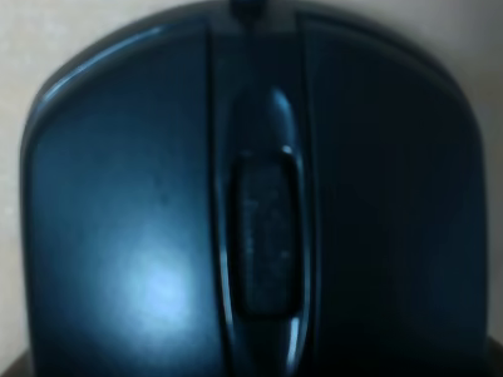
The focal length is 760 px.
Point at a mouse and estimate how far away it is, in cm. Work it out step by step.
Pixel: (252, 178)
Opposite edges: (21, 202), (484, 202)
Apparent size = 484 - 21 = 463 px
Physical size ~ 5.5 cm
Distance = focal length * physical size / apparent size = 760 * 5.5 / 463 = 9.0 cm
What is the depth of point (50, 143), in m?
0.089
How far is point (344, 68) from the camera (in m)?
0.090
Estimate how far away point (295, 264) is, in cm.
8.8
